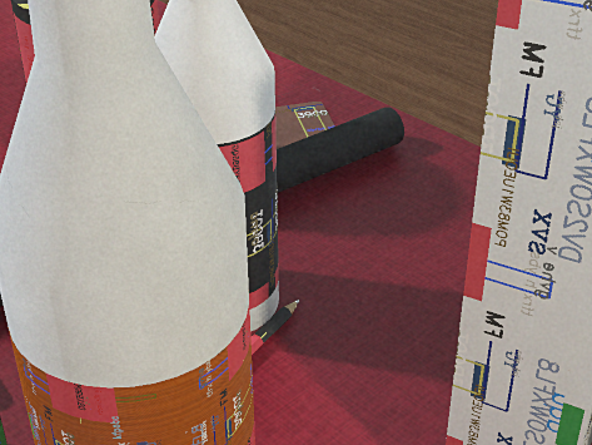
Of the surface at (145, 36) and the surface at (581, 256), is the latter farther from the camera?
Yes.
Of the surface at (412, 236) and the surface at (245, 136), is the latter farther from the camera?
No.
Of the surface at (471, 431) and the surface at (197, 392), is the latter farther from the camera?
No.
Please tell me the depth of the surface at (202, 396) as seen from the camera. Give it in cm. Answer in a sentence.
It's roughly 30.6 centimetres from the lens.
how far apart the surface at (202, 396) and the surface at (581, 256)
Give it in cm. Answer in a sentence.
That's roughly 13.2 centimetres.
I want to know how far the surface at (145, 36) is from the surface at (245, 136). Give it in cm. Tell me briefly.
roughly 20.4 centimetres
